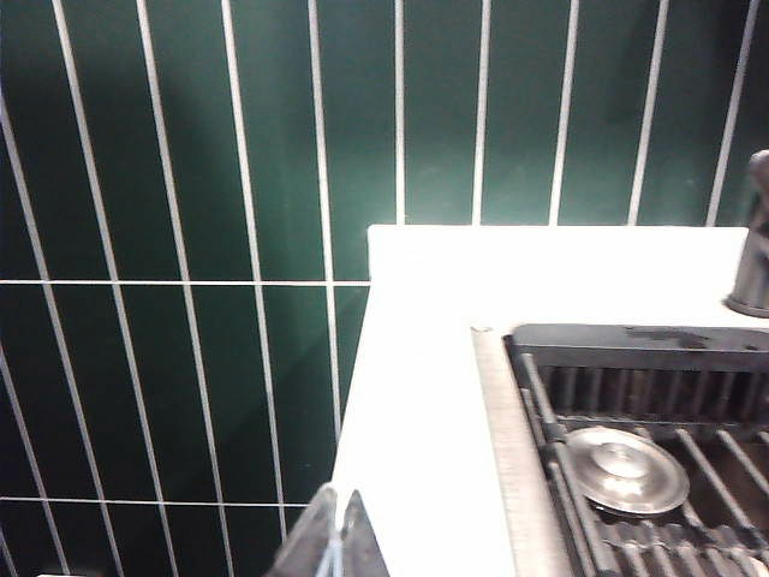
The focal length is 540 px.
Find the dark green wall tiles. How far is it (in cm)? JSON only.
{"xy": [182, 180], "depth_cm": 55.1}
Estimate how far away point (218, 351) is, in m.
0.619
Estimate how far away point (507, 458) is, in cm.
30.3
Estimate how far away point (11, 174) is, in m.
0.556
